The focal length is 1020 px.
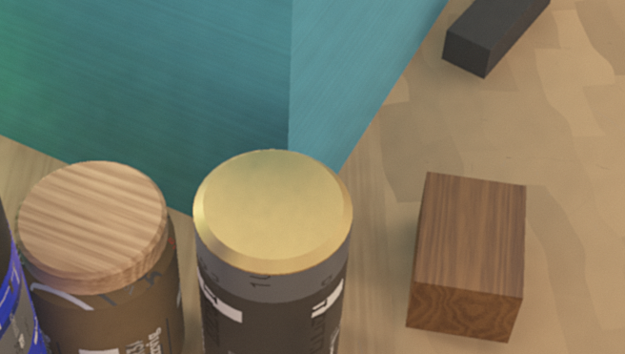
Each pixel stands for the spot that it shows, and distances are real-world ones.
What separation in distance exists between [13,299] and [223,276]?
87 mm

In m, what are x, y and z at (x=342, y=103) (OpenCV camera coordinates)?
(0.016, -0.039, 0.548)

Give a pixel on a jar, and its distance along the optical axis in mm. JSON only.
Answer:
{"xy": [102, 276], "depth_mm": 418}

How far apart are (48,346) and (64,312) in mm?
44

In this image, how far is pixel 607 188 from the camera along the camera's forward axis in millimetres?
596

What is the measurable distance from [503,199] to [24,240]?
245 mm

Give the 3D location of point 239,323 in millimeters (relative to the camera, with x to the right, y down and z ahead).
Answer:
(-31, 62, 435)

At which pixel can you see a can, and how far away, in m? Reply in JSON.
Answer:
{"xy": [272, 271], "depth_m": 0.402}

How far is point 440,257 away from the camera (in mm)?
507

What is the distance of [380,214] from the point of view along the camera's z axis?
1.890 ft

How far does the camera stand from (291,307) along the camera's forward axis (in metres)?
0.422

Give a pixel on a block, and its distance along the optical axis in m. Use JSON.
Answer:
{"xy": [498, 17], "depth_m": 0.653}

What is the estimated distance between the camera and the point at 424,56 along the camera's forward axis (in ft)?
2.176

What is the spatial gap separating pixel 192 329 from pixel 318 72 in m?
0.147

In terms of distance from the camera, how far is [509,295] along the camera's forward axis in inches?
19.46

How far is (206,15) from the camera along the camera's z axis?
0.450 metres

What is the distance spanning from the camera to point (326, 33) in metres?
0.477
